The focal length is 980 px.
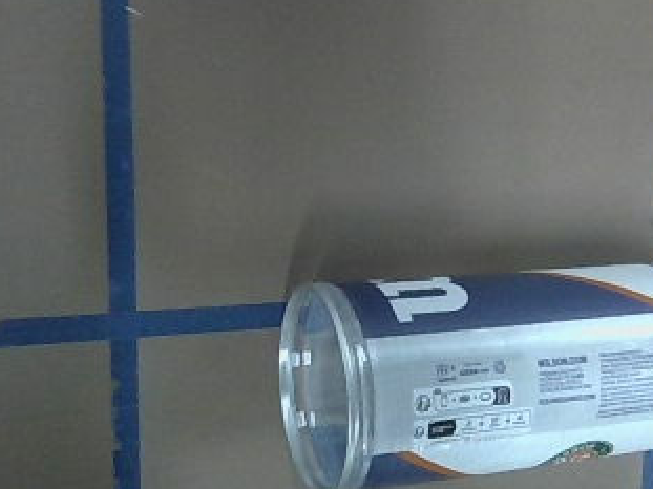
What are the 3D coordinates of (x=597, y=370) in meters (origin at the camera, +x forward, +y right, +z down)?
(0.343, 0.095, 0.044)

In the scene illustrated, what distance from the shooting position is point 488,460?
33.5 centimetres

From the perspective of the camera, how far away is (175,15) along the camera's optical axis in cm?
35.1

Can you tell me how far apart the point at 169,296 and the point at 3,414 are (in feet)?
0.235

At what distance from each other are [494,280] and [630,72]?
125mm

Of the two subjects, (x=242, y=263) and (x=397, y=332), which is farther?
(x=242, y=263)

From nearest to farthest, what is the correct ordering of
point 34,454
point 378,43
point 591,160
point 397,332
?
point 397,332
point 34,454
point 378,43
point 591,160

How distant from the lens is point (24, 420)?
0.346 metres

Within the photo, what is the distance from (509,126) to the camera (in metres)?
0.402

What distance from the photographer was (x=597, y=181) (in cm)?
42.0

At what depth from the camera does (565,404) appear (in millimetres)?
339

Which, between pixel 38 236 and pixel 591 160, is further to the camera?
pixel 591 160

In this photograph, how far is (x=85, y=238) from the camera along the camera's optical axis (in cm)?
34.8

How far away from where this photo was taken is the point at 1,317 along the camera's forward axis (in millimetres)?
340

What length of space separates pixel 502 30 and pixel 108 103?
6.19 inches

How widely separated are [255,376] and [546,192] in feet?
0.472

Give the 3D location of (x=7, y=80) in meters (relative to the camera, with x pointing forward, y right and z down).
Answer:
(0.334, -0.106, -0.054)

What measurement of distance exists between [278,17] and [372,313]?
0.116 meters

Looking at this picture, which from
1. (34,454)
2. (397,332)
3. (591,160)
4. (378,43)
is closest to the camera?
(397,332)

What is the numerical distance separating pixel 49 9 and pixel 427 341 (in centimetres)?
16.8

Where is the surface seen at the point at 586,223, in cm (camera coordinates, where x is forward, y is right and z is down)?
(42.0, 11.1, -0.9)

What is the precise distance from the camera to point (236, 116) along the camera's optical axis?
36.2 centimetres
